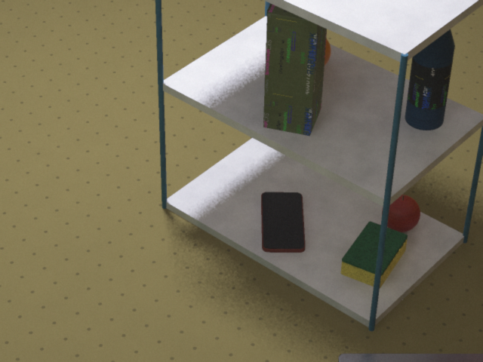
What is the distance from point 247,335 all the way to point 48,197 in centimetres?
47.4

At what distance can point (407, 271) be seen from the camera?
2015 mm

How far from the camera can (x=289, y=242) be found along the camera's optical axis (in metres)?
2.051

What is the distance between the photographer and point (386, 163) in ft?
6.004

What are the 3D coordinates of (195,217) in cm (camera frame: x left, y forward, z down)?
(7.8, 210.8, 6.2)

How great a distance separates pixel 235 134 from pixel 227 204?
0.219 m

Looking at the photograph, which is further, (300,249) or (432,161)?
(300,249)

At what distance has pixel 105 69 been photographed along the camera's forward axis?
8.107 feet

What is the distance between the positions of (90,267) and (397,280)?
0.501 m

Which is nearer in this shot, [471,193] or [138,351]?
[138,351]

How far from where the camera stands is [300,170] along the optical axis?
2210mm

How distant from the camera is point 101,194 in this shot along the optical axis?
217.3 cm

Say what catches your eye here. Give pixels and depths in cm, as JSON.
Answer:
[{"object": "phone", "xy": [282, 222], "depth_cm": 208.8}, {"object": "box", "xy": [293, 72], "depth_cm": 181.2}]

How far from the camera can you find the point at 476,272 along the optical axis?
2036 millimetres

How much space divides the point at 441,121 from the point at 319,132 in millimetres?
190

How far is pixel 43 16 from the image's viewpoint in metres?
2.616

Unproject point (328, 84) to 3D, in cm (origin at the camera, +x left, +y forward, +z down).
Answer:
(-14.0, 198.3, -15.4)

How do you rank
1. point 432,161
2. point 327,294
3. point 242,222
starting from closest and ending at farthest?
point 432,161 → point 327,294 → point 242,222
